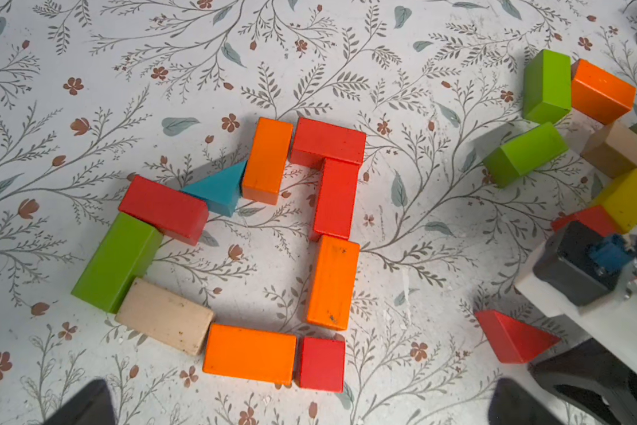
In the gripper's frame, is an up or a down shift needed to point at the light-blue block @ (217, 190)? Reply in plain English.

Move down.

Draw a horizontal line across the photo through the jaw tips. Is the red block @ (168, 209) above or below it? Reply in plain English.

In the photo, the red block @ (168, 209) is above the jaw tips.

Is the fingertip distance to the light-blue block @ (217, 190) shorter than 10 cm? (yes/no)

No.

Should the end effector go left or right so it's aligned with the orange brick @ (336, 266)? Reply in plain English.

That's right.

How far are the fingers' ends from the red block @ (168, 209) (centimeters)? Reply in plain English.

The gap is 22 cm.

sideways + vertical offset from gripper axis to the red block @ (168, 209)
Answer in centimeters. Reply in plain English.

The in-plane displacement from the gripper axis to the red block @ (168, 209) amounts to 10 cm to the left and 6 cm down.

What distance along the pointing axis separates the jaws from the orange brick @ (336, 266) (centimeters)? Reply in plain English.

Estimated 16 cm.

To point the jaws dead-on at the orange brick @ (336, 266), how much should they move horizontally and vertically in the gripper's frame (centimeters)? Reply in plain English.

Move 3 cm to the right and 9 cm down.

